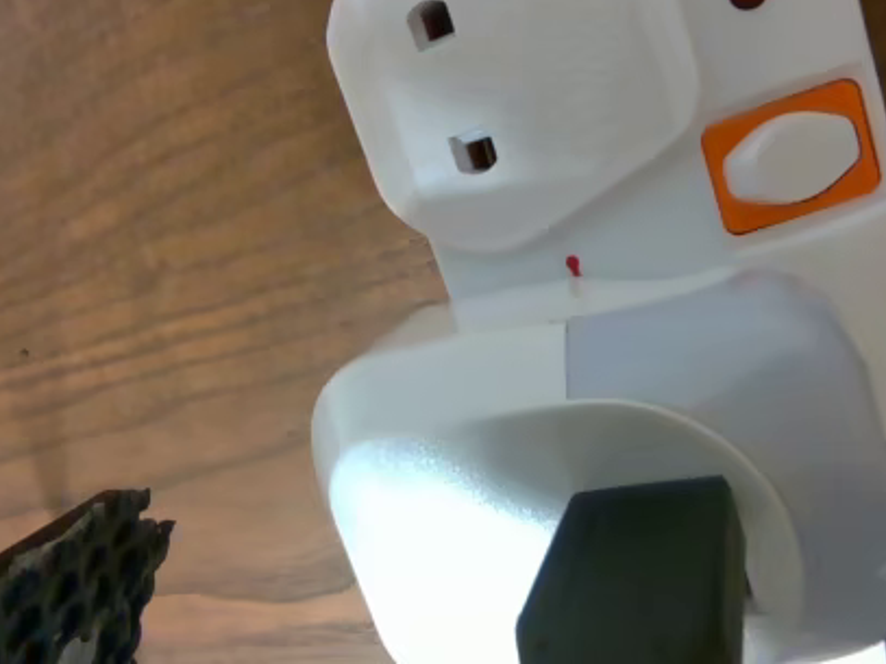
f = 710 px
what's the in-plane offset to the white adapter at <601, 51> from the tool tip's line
To center the white adapter at <601, 51> on the tool axis, the gripper moves 1.6 cm right and 5.9 cm up.
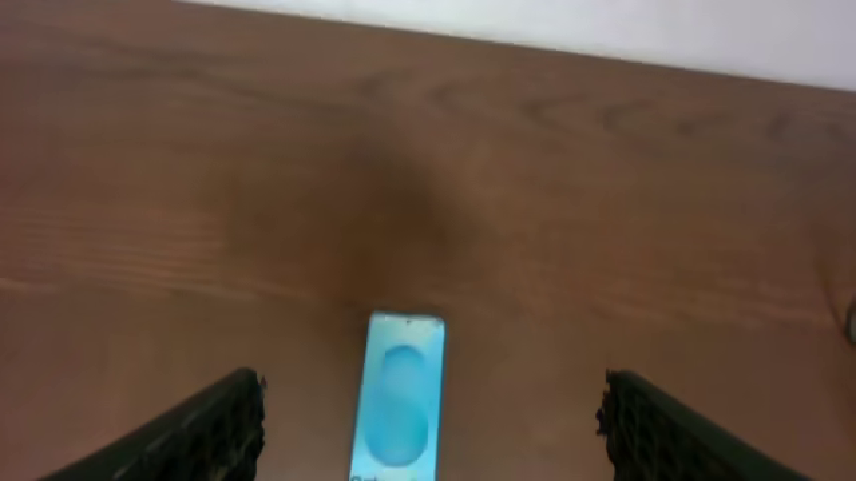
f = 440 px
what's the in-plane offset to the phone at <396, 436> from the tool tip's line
To center the phone at <396, 436> on the tool axis, the gripper moves 2.8 cm left and 22.2 cm down.
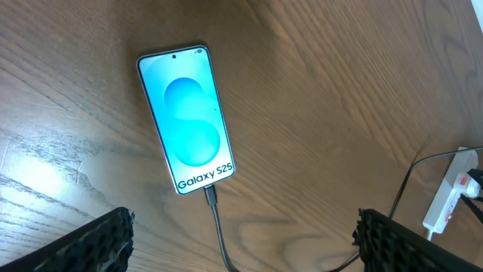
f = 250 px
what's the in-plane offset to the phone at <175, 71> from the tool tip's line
To center the phone at <175, 71> on the tool axis, the gripper moves 6.5 cm left and 2.5 cm up.
